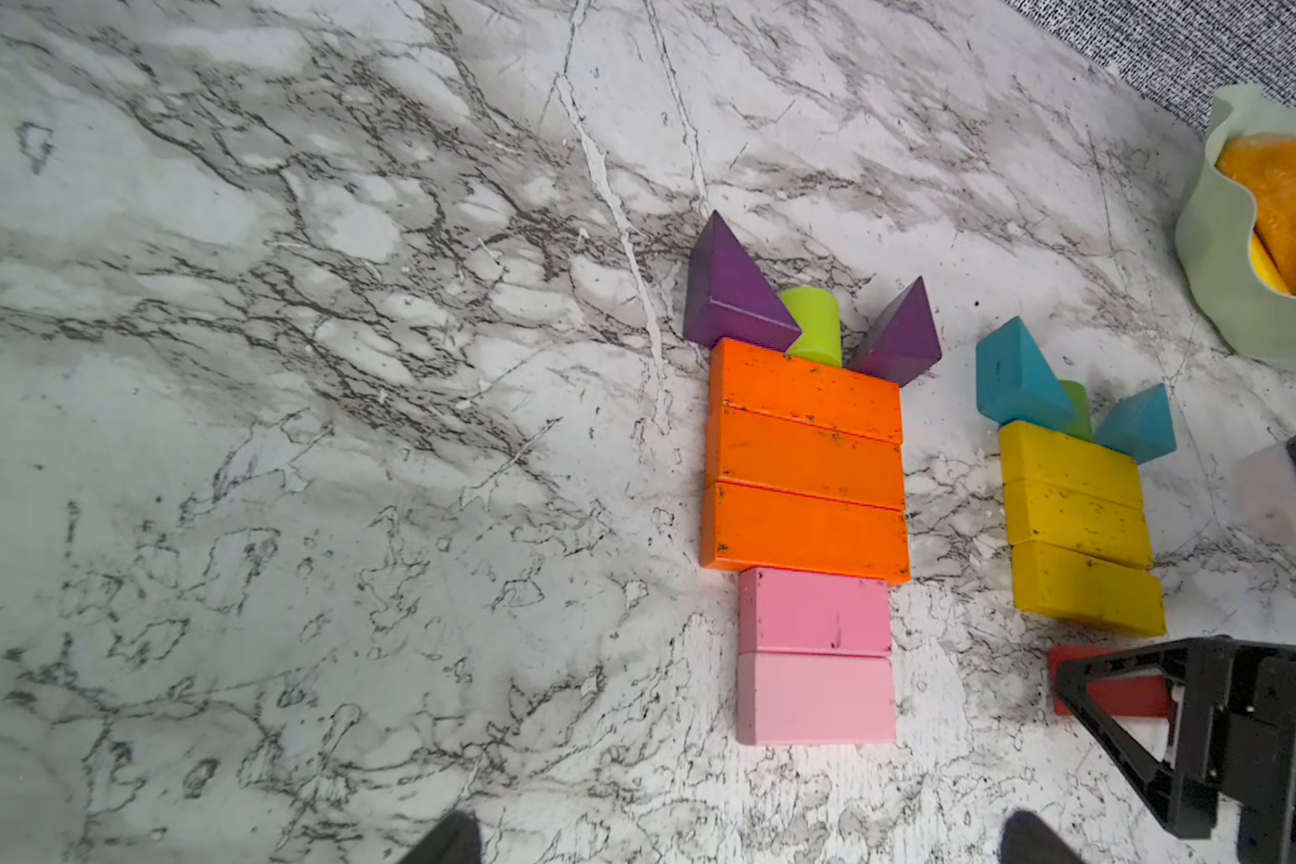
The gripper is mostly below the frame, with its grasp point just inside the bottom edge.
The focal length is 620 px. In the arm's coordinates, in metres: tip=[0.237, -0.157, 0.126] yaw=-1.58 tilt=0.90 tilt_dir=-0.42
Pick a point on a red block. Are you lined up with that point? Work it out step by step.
Red block: at (1127, 696)
Where the gripper would land, going straight down: (562, 780)
Error right in the image ~ 0.206 m
Error up in the image ~ 0.024 m
Image right, in the arm's axes = (cos(yaw), sin(yaw)) = (cos(-1.58), sin(-1.58)) = (-0.009, -1.000)
Image up, in the arm's axes = (-sin(yaw), cos(yaw)) = (1.000, -0.009)
Move = error right * image right + error up * image up = 0.206 * (-0.009, -1.000) + 0.024 * (1.000, -0.009) = (0.022, -0.206) m
New position = tip + move = (0.237, -0.157) + (0.022, -0.206) = (0.259, -0.363) m
Distance to move = sqrt(0.022**2 + (-0.206)**2) = 0.207 m
Lined up (within 0.02 m)? 0.207 >= 0.02, so no
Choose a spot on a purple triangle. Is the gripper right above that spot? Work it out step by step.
Purple triangle: at (731, 298)
Where the gripper would land, going straight down: (562, 780)
Error right in the image ~ 0.046 m
Error up in the image ~ 0.160 m
Image right, in the arm's axes = (cos(yaw), sin(yaw)) = (cos(-1.58), sin(-1.58)) = (-0.009, -1.000)
Image up, in the arm's axes = (-sin(yaw), cos(yaw)) = (1.000, -0.009)
Move = error right * image right + error up * image up = 0.046 * (-0.009, -1.000) + 0.160 * (1.000, -0.009) = (0.160, -0.047) m
New position = tip + move = (0.237, -0.157) + (0.160, -0.047) = (0.397, -0.204) m
Distance to move = sqrt(0.160**2 + (-0.047)**2) = 0.167 m
Lined up (within 0.02 m)? 0.167 >= 0.02, so no
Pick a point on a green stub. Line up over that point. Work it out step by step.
Green stub: at (812, 305)
Where the gripper would land, going straight down: (562, 780)
Error right in the image ~ 0.089 m
Error up in the image ~ 0.176 m
Image right, in the arm's axes = (cos(yaw), sin(yaw)) = (cos(-1.58), sin(-1.58)) = (-0.009, -1.000)
Image up, in the arm's axes = (-sin(yaw), cos(yaw)) = (1.000, -0.009)
Move = error right * image right + error up * image up = 0.089 * (-0.009, -1.000) + 0.176 * (1.000, -0.009) = (0.175, -0.091) m
New position = tip + move = (0.237, -0.157) + (0.175, -0.091) = (0.412, -0.248) m
Distance to move = sqrt(0.175**2 + (-0.091)**2) = 0.197 m
Lined up already (within 0.02 m)? 0.197 >= 0.02, so no
